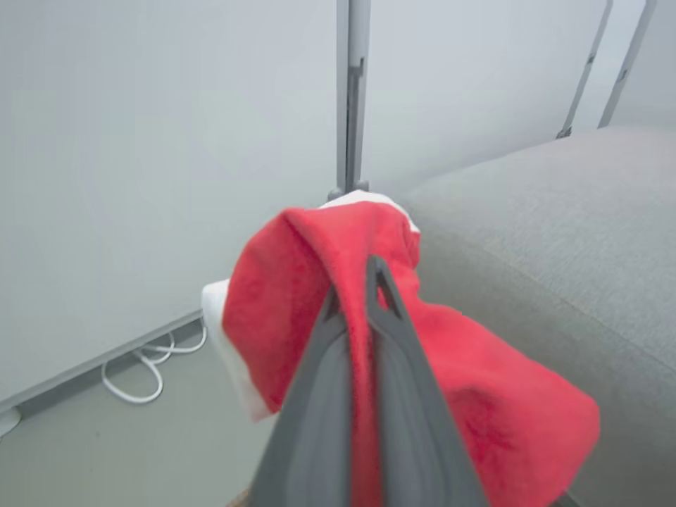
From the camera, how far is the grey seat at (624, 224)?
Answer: 40.9 cm.
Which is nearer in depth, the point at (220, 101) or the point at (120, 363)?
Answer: The point at (220, 101).
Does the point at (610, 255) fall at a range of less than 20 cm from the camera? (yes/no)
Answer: No.
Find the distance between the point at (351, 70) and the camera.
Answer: 66.5 cm.
